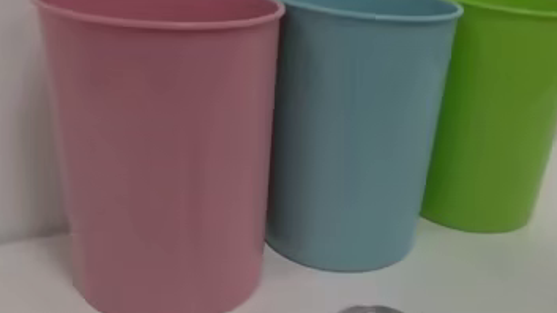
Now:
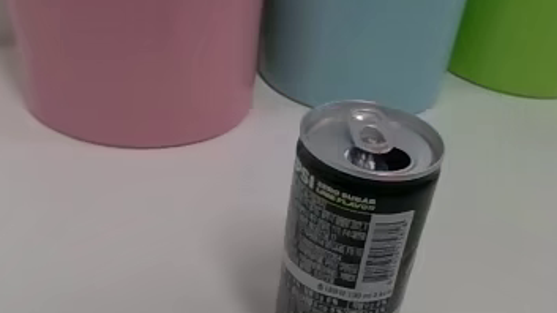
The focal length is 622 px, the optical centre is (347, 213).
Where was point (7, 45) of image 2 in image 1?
[52, 235]
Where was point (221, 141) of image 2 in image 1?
[243, 309]
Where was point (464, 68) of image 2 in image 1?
[433, 213]
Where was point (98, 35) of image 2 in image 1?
[148, 245]
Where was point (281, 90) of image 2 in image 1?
[285, 253]
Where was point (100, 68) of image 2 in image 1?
[149, 268]
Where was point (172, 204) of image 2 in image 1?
out of view
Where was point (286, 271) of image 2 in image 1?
out of view
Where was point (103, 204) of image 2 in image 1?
out of view
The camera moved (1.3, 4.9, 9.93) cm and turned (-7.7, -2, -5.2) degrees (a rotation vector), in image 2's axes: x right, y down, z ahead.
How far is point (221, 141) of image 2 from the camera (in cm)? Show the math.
Match in image 1: (243, 309)
Lens distortion: small
With the camera's turn undone = (243, 309) rotated by (7.7, 2, 5.2) degrees = (262, 216)
Shift in y = 216 - 141 = 75 px
Pixels from centre = 216 - 213 = 3 px
Depth = (focal length × move down - pixels from centre × move ahead) / shift = (622 × 4.9 - 3 × 9.93) / 75 = (3047.8 - 29.79) / 75 = 3018.01 / 75 = 40.2 cm
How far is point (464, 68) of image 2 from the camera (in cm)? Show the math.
Match in image 1: (433, 213)
Lens distortion: small
With the camera's turn undone = (433, 213) rotated by (7.7, 2, 5.2) degrees = (460, 138)
Shift in y = 138 - 68 = 70 px
Pixels from centre = 138 - 213 = -75 px
Depth = (focal length × move down - pixels from centre × move ahead) / shift = (622 × 4.9 - (-75) × 9.93) / 70 = (3047.8 - (-744.75)) / 70 = 3792.55 / 70 = 54.2 cm
